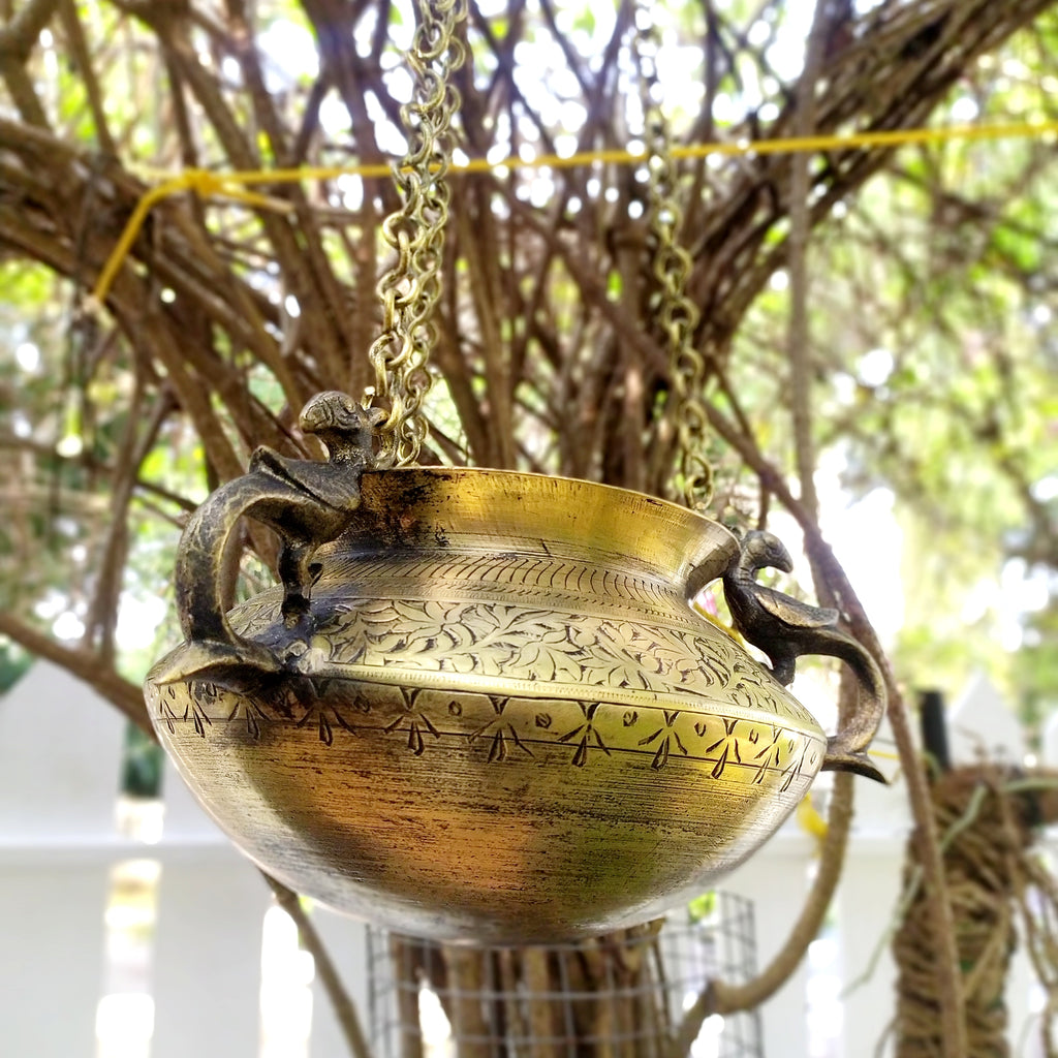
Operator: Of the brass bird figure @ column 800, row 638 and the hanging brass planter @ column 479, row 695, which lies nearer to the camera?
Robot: The hanging brass planter.
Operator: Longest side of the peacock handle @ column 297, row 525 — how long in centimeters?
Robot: 8.8 centimeters.
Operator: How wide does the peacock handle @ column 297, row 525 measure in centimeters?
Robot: 3.4 centimeters.
